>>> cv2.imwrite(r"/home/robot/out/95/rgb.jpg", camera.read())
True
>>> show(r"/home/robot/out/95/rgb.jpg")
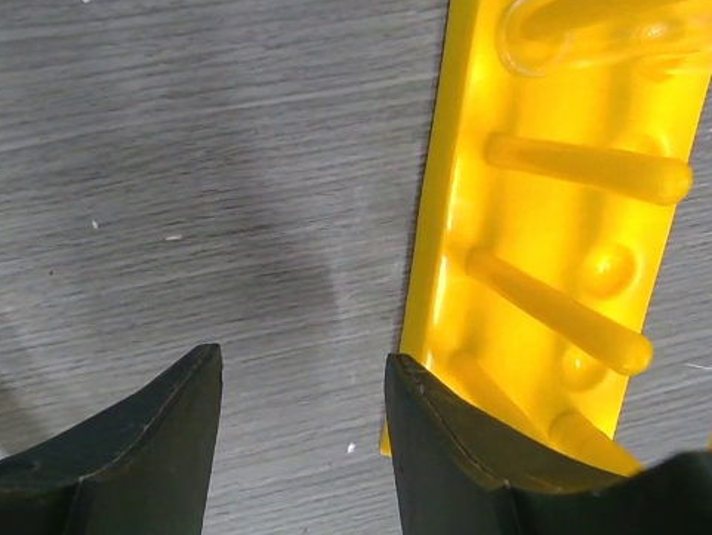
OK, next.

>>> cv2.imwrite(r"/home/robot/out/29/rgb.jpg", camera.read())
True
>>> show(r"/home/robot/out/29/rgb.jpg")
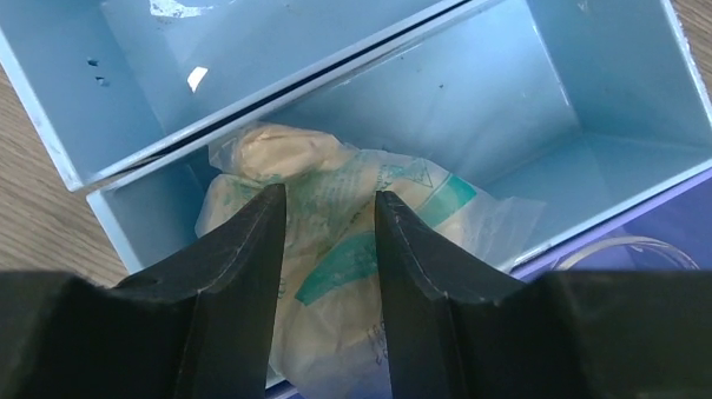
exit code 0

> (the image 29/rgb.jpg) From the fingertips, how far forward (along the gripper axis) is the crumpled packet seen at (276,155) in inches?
0.3 in
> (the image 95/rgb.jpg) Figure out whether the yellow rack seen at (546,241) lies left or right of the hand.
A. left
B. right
B.
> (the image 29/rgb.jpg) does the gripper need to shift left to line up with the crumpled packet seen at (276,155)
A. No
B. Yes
B.
